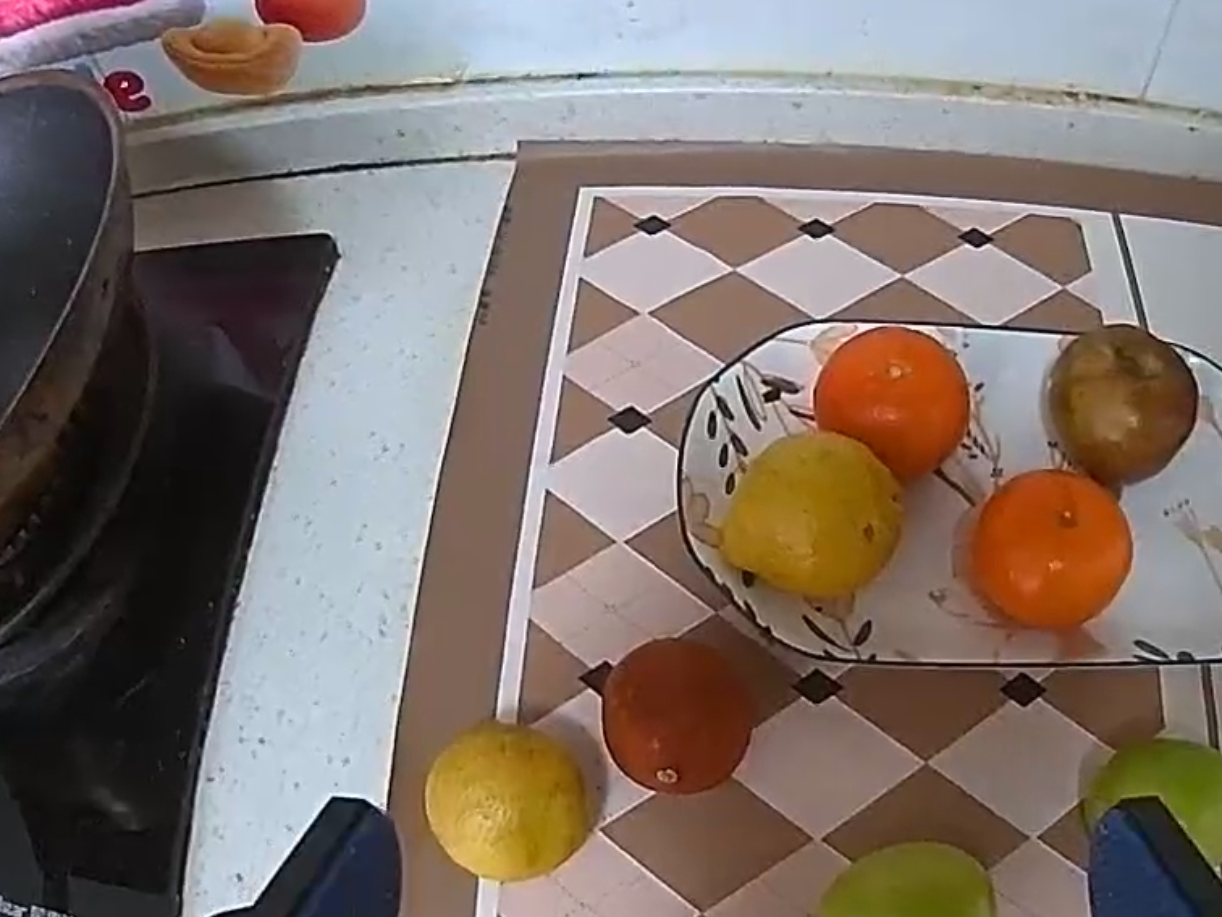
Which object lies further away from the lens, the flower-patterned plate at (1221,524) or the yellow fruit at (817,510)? the flower-patterned plate
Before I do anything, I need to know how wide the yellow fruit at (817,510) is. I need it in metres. 0.061 metres
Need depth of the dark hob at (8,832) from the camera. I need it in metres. 0.347 metres
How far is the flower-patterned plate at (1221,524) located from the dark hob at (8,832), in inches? 22.5 inches
